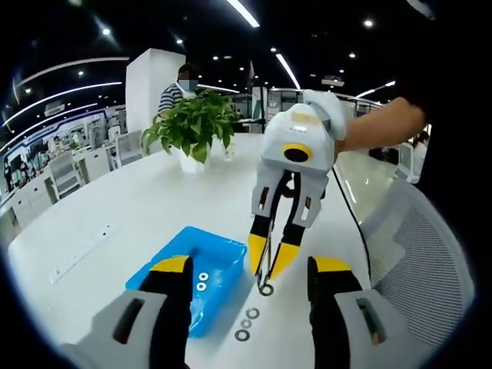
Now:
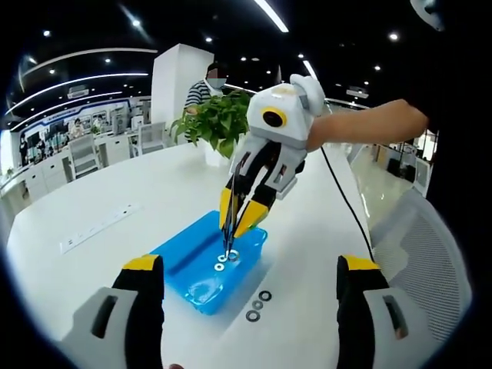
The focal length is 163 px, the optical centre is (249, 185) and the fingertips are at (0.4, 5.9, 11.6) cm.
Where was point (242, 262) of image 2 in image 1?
[224, 281]
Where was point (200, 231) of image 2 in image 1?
[179, 249]
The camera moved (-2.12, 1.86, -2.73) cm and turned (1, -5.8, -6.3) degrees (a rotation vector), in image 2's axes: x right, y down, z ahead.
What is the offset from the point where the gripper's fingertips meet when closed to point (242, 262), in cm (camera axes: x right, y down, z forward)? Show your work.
In image 1: (224, 281)
Lens distortion: too large to triangulate
Estimated depth ≈ 20.3 cm
Right of the camera ≈ -1.0 cm
Down from the camera ≈ 10.5 cm
Offset = (right, down, depth) - fingertips = (-1.0, 10.5, 20.3) - (0.4, 5.9, 11.6) = (-1.4, 4.6, 8.7) cm
Between the fingers? no
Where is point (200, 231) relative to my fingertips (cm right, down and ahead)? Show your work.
In image 1: (179, 249)
Lens distortion: too large to triangulate
Estimated depth ≈ 28.5 cm
Right of the camera ≈ -9.2 cm
Down from the camera ≈ 8.7 cm
Offset = (right, down, depth) - fingertips = (-9.2, 8.7, 28.5) - (0.4, 5.9, 11.6) = (-9.6, 2.8, 16.9) cm
Between the fingers? no
